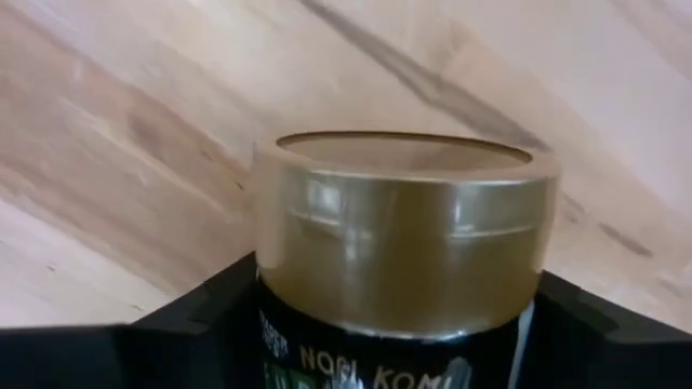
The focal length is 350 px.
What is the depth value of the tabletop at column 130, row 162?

10.9 centimetres

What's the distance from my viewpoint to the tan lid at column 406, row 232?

6.3 centimetres

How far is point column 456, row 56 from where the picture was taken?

10.8 centimetres

